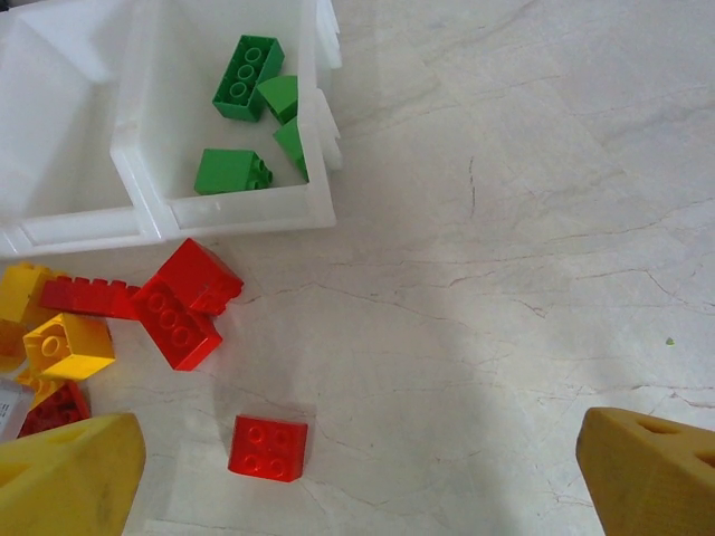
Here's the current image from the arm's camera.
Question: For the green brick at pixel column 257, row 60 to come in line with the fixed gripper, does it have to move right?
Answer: yes

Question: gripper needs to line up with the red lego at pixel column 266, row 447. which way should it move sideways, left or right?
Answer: left

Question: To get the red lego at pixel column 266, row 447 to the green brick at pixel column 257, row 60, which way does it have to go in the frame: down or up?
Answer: up

